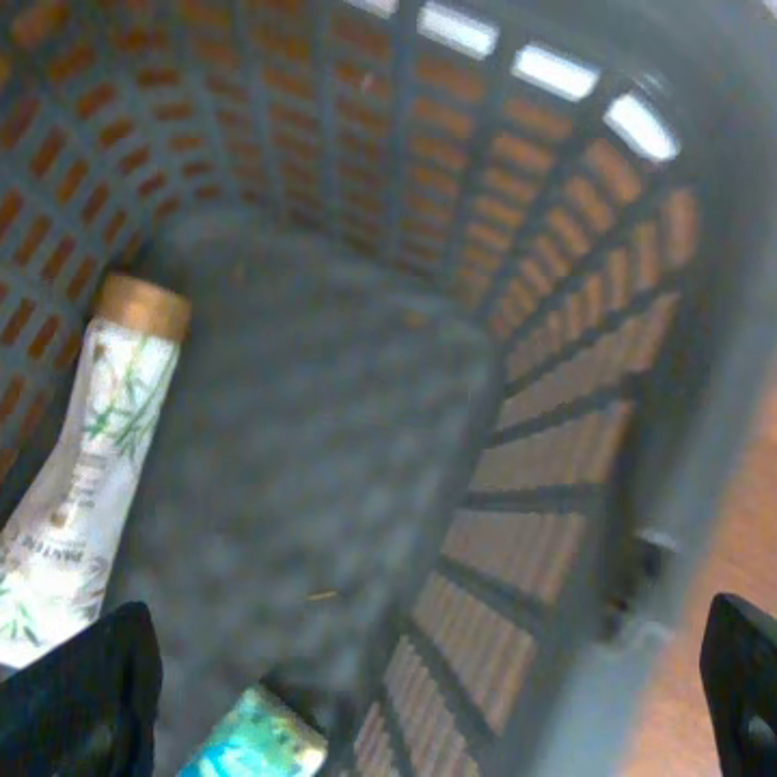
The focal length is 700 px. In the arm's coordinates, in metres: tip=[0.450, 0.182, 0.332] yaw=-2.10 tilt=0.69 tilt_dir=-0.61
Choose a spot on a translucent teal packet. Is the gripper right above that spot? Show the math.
Translucent teal packet: at (264, 743)
Spot straight below the gripper: (393, 577)
Offset right in the image ≈ -0.063 m
Offset up in the image ≈ -0.081 m
Image right, in the arm's axes = (cos(yaw), sin(yaw)) = (cos(-2.10), sin(-2.10)) = (-0.505, -0.863)
Image up, in the arm's axes = (-sin(yaw), cos(yaw)) = (0.863, -0.505)
Move = offset right · image right + offset up · image up = -0.063 · (-0.505, -0.863) + (-0.081) · (0.863, -0.505) = (-0.038, 0.095) m
Goal = tip + move = (0.450, 0.182) + (-0.038, 0.095) = (0.412, 0.277) m
Distance to move = √((-0.038)² + 0.095²) = 0.102 m
Lined up (within 0.02 m)? 0.102 ≥ 0.02, so no
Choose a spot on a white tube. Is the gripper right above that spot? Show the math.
White tube: at (29, 601)
Spot straight below the gripper: (393, 577)
Offset right in the image ≈ -0.182 m
Offset up in the image ≈ -0.014 m
Image right, in the arm's axes = (cos(yaw), sin(yaw)) = (cos(-2.10), sin(-2.10)) = (-0.505, -0.863)
Image up, in the arm's axes = (-sin(yaw), cos(yaw)) = (0.863, -0.505)
Move = offset right · image right + offset up · image up = -0.182 · (-0.505, -0.863) + (-0.014) · (0.863, -0.505) = (0.080, 0.164) m
Goal = tip + move = (0.450, 0.182) + (0.080, 0.164) = (0.530, 0.346) m
Distance to move = √(0.080² + 0.164²) = 0.182 m
Lined up (within 0.02 m)? 0.182 ≥ 0.02, so no
